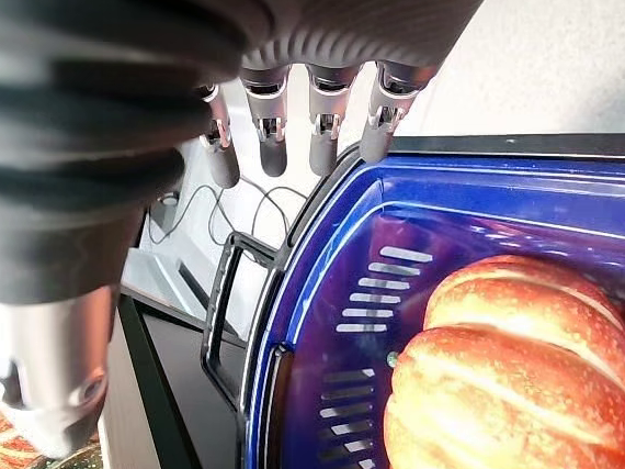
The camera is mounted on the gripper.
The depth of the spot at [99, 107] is 4.5 cm.
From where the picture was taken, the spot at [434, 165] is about 22.0 cm away.
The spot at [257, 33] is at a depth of 6.1 cm.
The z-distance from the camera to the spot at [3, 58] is 3.7 cm.
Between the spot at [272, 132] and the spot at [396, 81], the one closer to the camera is the spot at [396, 81].
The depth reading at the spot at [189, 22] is 4.9 cm.
